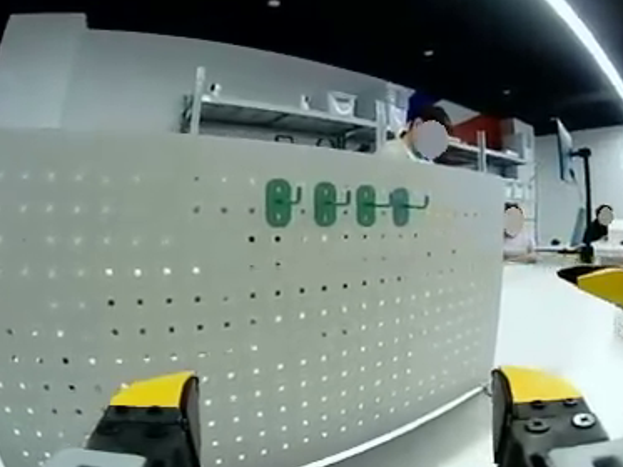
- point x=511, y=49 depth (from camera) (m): 2.756
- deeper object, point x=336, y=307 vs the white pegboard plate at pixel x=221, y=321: point x=336, y=307
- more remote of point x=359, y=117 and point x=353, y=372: point x=359, y=117
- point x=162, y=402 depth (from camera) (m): 0.091
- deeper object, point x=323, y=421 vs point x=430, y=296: point x=430, y=296
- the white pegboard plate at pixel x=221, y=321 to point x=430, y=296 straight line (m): 0.268
